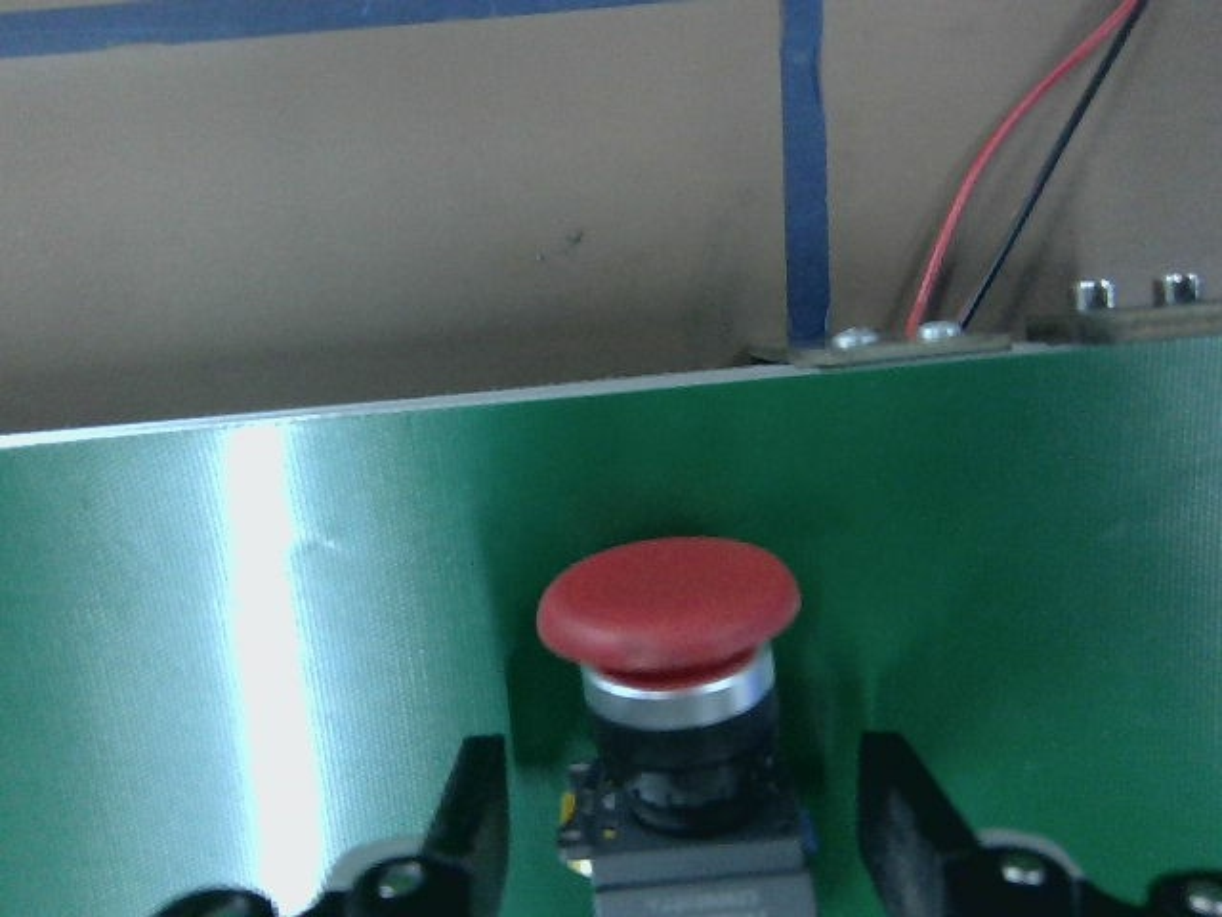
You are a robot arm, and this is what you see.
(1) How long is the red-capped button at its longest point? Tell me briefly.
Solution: About 40 mm, I think.
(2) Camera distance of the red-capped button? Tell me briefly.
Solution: Depth: 133 mm.
